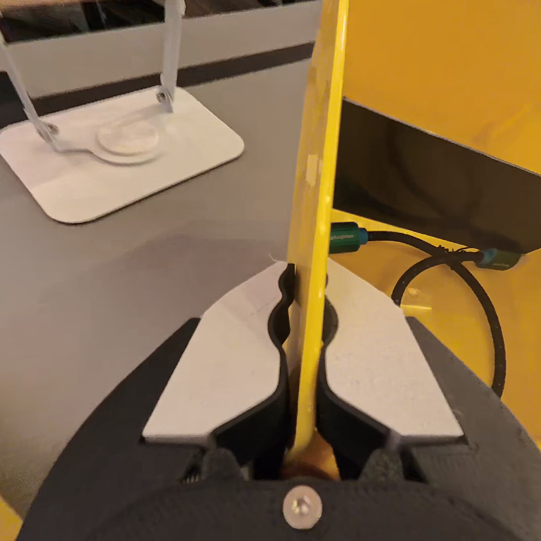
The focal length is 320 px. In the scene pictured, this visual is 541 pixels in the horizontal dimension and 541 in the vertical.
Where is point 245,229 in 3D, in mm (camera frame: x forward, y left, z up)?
(338, 24, 42)

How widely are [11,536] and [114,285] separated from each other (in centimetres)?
17.3

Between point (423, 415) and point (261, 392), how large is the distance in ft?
0.116

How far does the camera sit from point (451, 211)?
197 millimetres

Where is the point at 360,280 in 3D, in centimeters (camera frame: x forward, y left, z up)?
(10.7, -3.2, -0.4)

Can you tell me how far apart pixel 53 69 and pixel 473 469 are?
60.1 centimetres

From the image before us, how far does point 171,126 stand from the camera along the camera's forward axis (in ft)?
1.366

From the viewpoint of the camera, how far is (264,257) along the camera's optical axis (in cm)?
32.0

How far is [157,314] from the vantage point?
27.9 cm

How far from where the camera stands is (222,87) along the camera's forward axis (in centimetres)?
48.4

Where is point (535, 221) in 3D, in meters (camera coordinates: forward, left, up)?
(0.189, -0.172, 0.032)

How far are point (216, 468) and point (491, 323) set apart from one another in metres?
0.221

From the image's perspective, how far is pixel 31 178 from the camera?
35.0 cm

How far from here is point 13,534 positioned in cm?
17.0

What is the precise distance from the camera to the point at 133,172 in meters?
0.366

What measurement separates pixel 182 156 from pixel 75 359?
24.4 centimetres

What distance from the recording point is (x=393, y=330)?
84 mm
